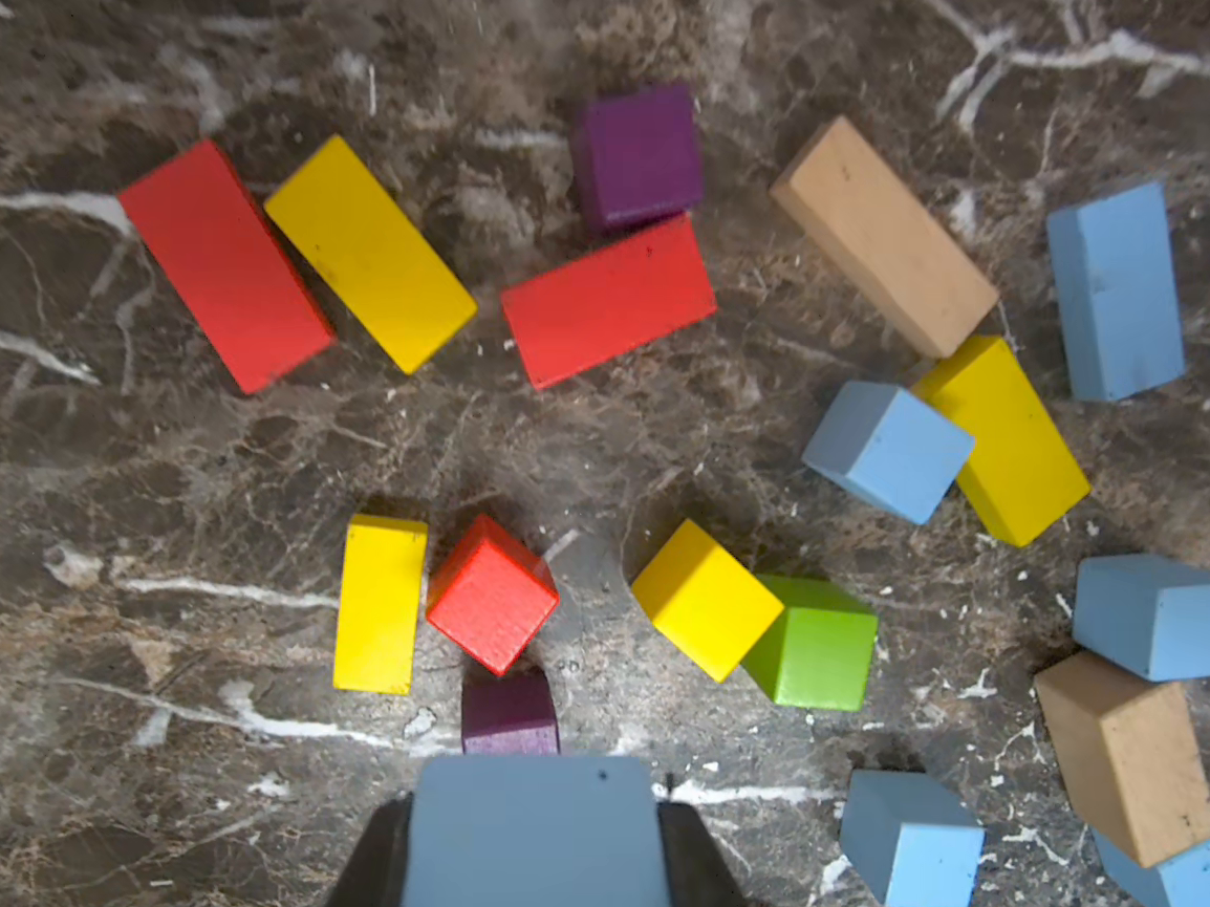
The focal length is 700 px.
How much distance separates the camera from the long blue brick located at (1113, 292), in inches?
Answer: 8.8
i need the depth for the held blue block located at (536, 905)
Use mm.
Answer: 75
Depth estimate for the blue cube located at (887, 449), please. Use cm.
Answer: 20.8
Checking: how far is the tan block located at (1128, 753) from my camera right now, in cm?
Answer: 23.2
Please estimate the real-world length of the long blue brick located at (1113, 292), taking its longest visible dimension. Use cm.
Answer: 6.0
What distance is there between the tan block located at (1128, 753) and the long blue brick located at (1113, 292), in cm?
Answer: 14.2
